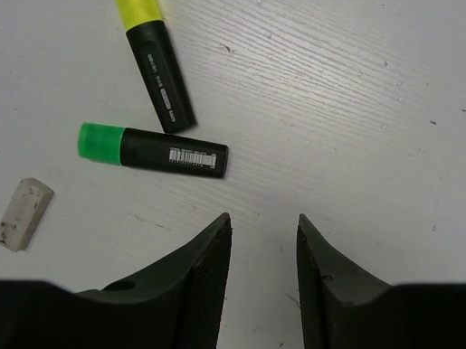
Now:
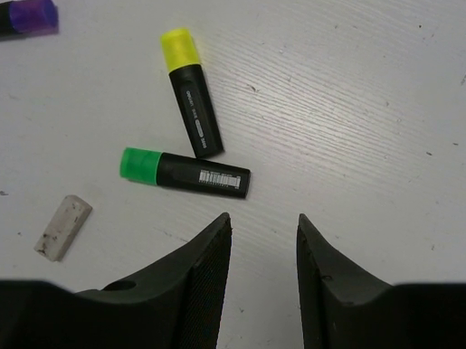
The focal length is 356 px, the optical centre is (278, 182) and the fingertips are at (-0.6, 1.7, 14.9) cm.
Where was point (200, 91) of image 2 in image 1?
[164, 53]
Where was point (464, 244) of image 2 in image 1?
out of view
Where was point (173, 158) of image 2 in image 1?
[138, 134]
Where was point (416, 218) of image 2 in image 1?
[416, 196]
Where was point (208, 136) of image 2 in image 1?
[177, 108]
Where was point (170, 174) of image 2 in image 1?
[136, 152]
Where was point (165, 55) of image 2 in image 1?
[119, 9]
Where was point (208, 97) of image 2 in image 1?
[175, 60]
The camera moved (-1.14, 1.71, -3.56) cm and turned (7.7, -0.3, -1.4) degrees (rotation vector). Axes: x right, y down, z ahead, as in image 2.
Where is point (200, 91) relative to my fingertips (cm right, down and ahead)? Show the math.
Match in image 1: (164, 53)
Lens distortion: small
Corrected for the turn = (164, 53) rotated by (-7.7, 0.3, 1.4) degrees = (173, 102)
Parallax in x = 173 - 200 = -27 px
Pixels from centre = 173 - 278 = -105 px
Depth = (focal length * move right - pixels from centre * move ahead) / parallax = (356 * (-1.14) - (-105) * (-3.56)) / (-27) = (-405.84 - 373.8) / (-27) = -779.64 / (-27) = 28.9 cm
Right of the camera = (x - centre x) * depth / focal length = (200 - 278) * 28.9 / 356 = -6.3 cm
Down from the camera = (y - centre y) * depth / focal length = (91 - 182) * 28.9 / 356 = -7.4 cm
Offset = (right, down, depth) - fingertips = (-6.3, -7.4, 28.9) - (-0.6, 1.7, 14.9) = (-5.7, -9.1, 14.0) cm
Between the fingers? no
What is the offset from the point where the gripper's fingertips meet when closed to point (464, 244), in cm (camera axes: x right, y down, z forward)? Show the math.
Match in image 1: out of view, so can't triangulate
Depth by eye ~ 27.6 cm
Right of the camera ~ 14.6 cm
Down from the camera ~ 4.9 cm
Offset = (right, down, depth) - fingertips = (14.6, 4.9, 27.6) - (-0.6, 1.7, 14.9) = (15.2, 3.2, 12.7) cm
Between the fingers? no
